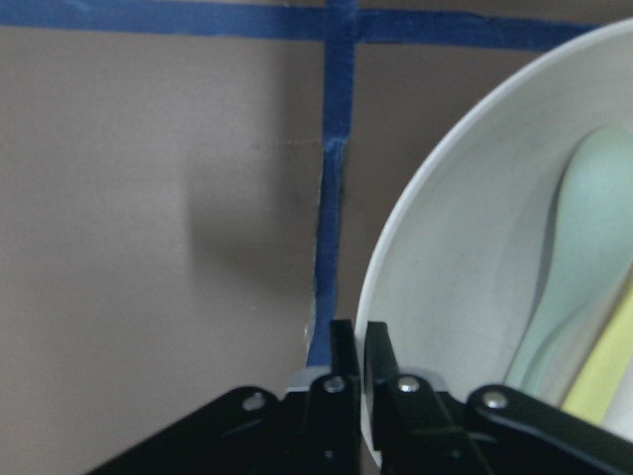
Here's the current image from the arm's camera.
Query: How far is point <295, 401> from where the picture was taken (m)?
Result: 0.108 m
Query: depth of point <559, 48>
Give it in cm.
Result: 15.8 cm
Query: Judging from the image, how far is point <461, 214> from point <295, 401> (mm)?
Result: 95 mm
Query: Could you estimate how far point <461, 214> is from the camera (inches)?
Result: 6.6 in
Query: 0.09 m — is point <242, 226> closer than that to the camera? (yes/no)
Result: No
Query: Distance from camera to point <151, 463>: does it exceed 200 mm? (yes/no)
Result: No
